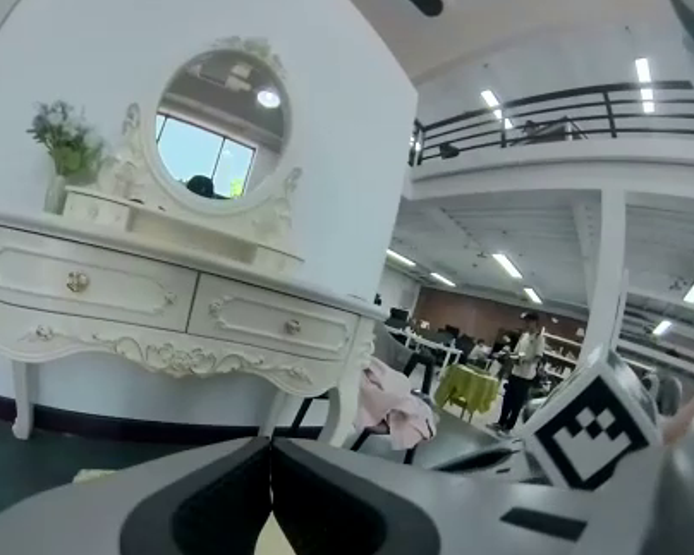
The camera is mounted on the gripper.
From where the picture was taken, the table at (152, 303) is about 36.6 centimeters away.
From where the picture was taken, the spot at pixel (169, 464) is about 6.1 centimeters away.
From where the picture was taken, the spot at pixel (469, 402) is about 283.2 centimeters away.
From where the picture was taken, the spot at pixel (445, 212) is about 384.6 centimeters away.
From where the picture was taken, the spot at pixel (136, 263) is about 34.3 centimeters away.
